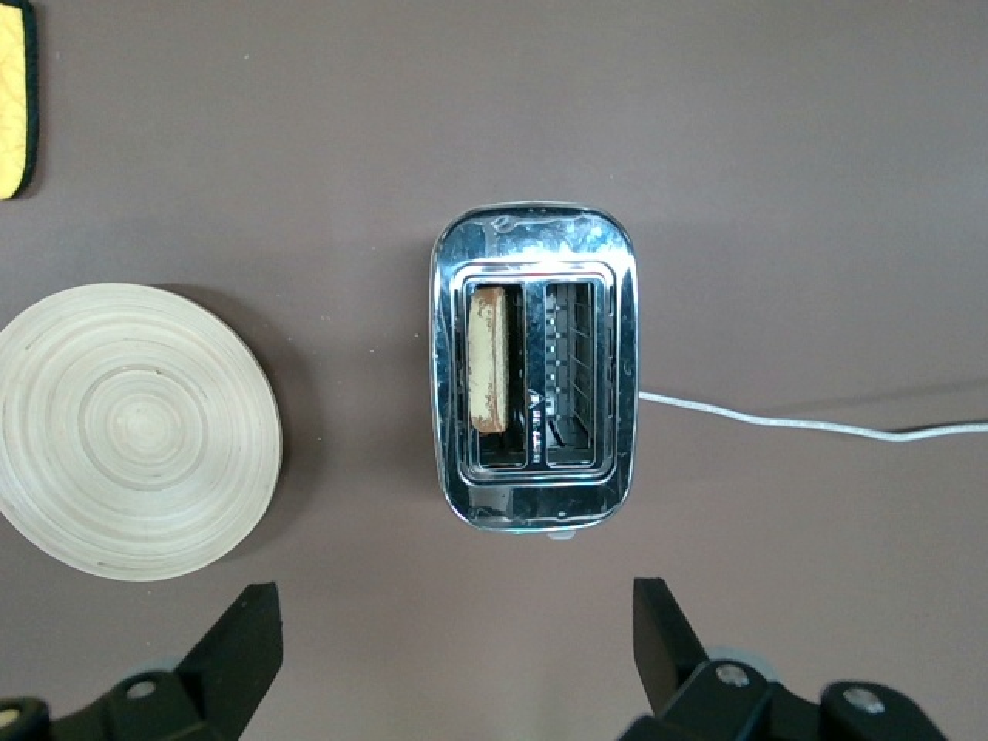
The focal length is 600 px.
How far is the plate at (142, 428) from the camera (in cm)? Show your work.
Real size ≈ 30.1 cm
Edges: (140, 286), (140, 579)
Size in pixels = 579 - 286 = 293 px
Depth = focal length · real size / size in pixels = 600 · 30.1 / 293 = 61.6 cm
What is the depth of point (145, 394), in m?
0.591
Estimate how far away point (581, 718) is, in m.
0.691
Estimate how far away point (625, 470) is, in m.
0.457
